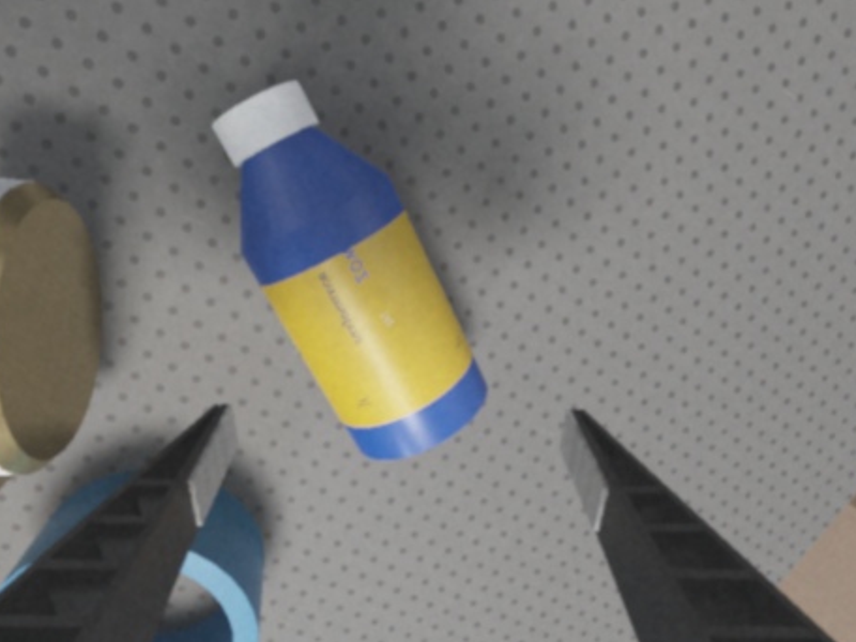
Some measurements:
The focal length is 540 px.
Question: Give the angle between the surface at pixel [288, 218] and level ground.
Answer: Roughly 36 deg

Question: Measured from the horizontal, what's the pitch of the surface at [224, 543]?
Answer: Roughly 90 deg

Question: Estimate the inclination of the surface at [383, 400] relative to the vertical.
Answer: Roughly 70 deg

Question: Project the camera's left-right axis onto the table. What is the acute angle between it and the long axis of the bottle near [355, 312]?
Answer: Roughly 64 deg

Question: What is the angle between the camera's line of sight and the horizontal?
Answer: Roughly 71 deg

